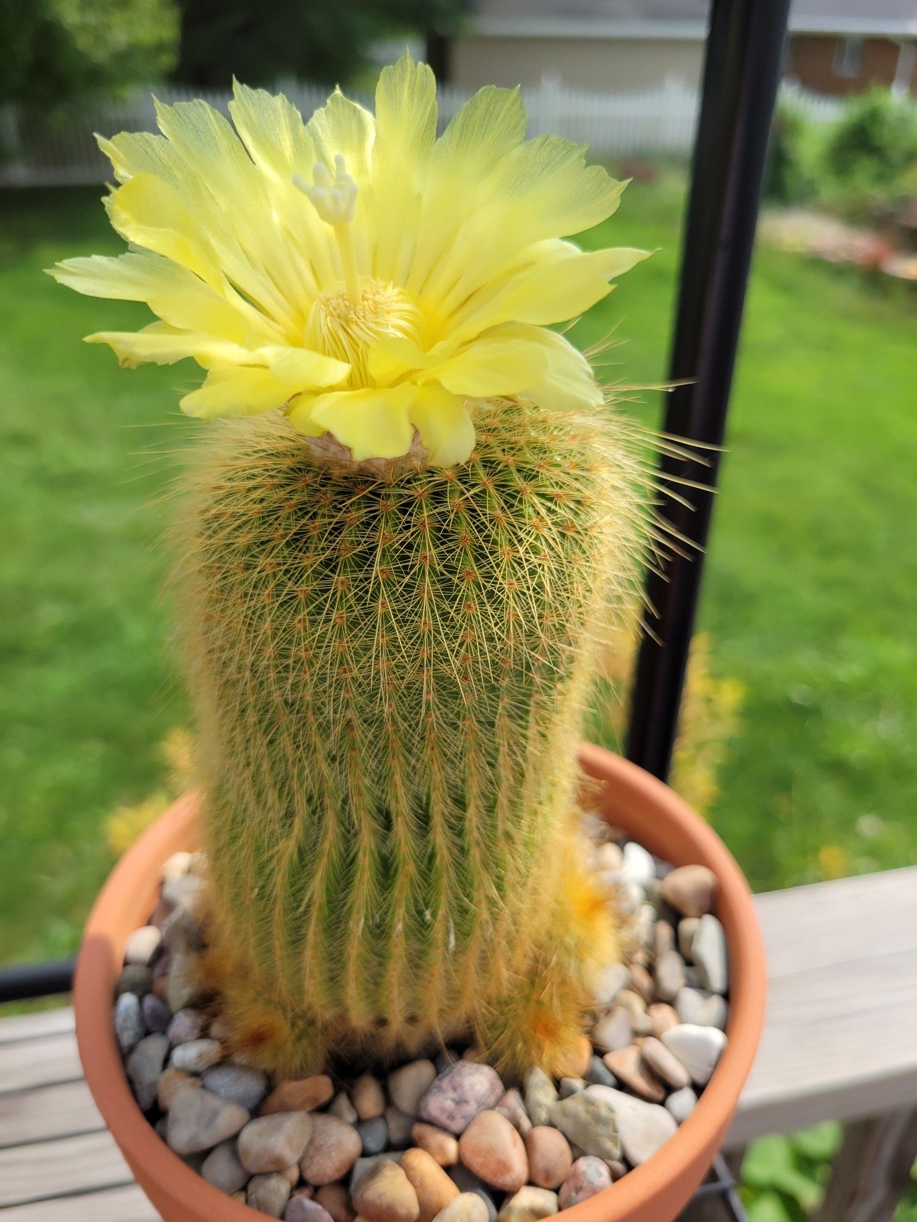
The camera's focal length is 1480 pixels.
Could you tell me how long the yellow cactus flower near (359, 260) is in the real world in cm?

About 10.1 cm

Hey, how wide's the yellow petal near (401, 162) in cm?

About 1.0 cm

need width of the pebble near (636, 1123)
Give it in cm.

About 1.7 cm

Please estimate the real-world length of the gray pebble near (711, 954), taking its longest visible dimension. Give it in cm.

About 1.9 cm

